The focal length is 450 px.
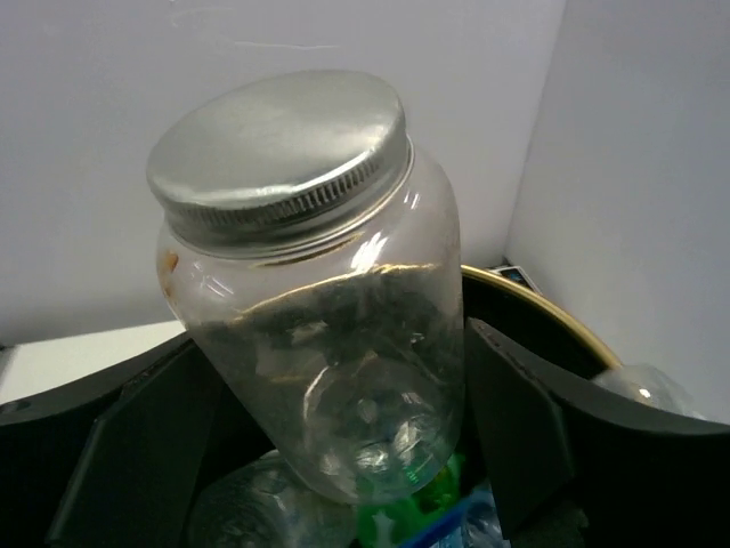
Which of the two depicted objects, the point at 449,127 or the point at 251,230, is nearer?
the point at 251,230

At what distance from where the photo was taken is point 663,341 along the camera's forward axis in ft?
1.450

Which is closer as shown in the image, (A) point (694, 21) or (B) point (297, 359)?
(B) point (297, 359)

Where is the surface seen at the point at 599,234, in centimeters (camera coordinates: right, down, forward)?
(26.6, -5.3, 50.5)

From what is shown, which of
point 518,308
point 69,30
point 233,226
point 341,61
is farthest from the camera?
point 341,61

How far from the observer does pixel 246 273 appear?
8.5 centimetres

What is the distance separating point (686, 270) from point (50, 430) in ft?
1.580

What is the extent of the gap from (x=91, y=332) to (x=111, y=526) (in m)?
0.615

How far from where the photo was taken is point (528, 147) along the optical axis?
60.2cm

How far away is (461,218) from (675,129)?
29.6 centimetres

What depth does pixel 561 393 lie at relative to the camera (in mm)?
86

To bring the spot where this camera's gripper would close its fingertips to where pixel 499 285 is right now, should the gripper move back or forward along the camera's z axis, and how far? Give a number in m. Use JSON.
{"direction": "forward", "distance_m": 0.102}

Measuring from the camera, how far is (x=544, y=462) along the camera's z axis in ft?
0.283

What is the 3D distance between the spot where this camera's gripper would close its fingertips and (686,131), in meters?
0.393

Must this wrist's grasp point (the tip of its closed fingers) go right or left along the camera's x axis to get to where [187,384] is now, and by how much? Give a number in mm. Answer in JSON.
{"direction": "left", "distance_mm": 40}

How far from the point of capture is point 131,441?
8.8cm

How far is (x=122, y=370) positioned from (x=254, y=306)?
0.120 feet

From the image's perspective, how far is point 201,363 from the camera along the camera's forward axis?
12.4cm

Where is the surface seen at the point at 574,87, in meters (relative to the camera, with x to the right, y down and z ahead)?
(0.237, -0.220, 0.502)

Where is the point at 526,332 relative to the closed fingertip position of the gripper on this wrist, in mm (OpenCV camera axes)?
(96, 12, 99)

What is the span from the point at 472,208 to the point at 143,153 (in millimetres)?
430

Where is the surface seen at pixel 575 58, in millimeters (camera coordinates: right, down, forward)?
(234, -247, 493)

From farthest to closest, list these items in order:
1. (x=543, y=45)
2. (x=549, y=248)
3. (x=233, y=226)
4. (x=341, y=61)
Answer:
(x=549, y=248), (x=543, y=45), (x=341, y=61), (x=233, y=226)

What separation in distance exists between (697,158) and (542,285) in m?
0.282

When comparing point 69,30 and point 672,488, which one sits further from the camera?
point 69,30

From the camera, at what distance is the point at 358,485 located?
0.132 meters

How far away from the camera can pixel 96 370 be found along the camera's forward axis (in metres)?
0.535
